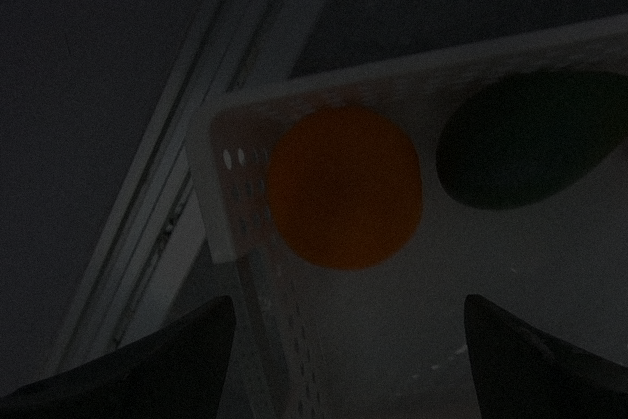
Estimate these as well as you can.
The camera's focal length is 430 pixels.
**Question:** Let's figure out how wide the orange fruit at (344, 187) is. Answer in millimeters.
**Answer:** 72 mm

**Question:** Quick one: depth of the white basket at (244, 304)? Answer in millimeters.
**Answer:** 178 mm

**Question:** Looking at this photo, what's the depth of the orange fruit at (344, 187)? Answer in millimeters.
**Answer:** 185 mm

